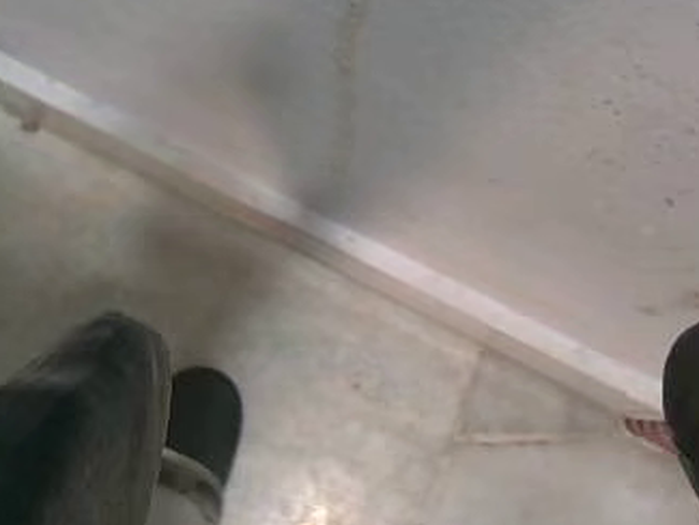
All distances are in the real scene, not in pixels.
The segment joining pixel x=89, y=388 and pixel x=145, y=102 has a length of 39 centimeters.
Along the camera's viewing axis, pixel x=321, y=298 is 62 centimeters out.
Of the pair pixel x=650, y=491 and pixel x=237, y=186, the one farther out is pixel x=650, y=491.
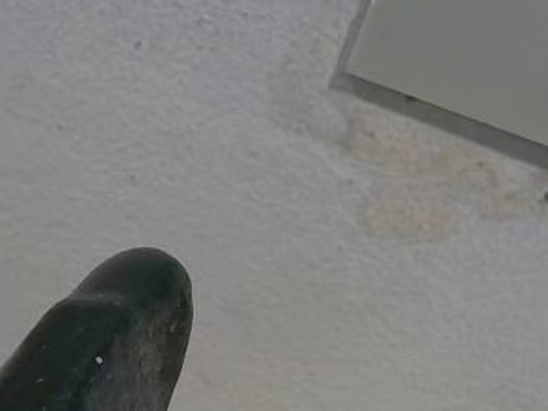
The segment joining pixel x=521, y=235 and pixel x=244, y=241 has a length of 11 centimeters.
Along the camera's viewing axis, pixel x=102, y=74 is 22 centimeters out.
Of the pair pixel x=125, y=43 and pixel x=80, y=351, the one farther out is pixel x=125, y=43.
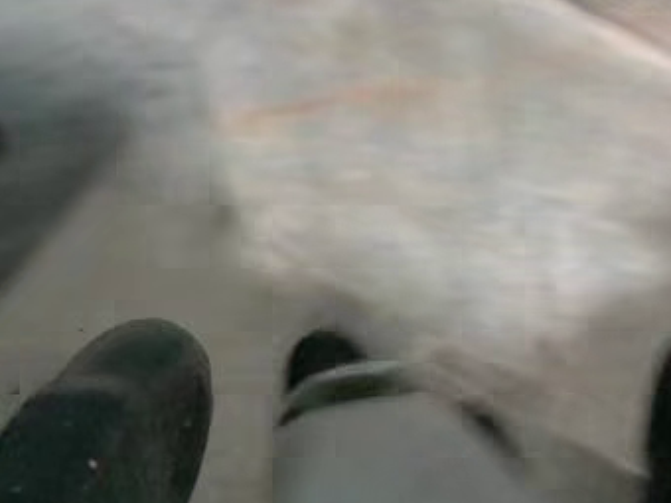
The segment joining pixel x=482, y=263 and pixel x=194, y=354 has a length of 53 centimeters.
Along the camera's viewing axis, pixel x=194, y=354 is 10 centimeters out.
